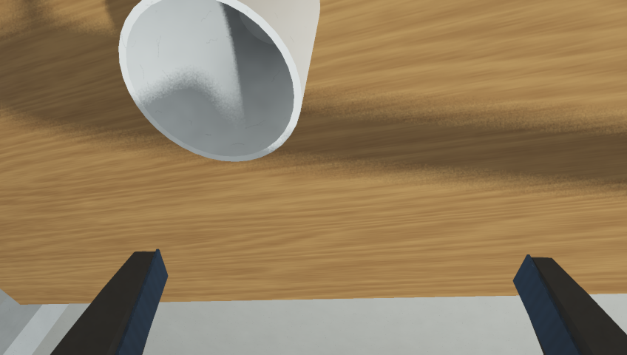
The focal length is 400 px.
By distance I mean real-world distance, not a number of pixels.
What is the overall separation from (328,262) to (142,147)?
0.198 m

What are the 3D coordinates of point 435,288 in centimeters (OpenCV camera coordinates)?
(11.7, 10.6, 38.5)

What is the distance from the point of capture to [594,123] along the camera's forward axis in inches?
9.88

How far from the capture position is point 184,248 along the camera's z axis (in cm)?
42.2

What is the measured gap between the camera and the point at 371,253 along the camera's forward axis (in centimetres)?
37.0

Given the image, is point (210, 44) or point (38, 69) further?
point (38, 69)

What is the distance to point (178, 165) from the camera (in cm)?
34.4

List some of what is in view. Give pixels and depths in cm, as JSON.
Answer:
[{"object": "cup", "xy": [219, 71], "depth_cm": 22.0}]

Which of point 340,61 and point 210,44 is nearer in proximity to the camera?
point 210,44

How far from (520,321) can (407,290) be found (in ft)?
4.924

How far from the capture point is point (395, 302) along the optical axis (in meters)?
1.696

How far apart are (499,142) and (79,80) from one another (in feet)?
1.015

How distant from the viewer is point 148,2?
145 millimetres

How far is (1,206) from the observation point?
1.432 ft

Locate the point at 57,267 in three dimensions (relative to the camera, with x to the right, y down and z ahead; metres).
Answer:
(-0.318, 0.111, 0.500)

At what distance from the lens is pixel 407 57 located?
0.247m

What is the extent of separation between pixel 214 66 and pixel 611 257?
12.99 inches

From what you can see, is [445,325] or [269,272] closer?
[269,272]
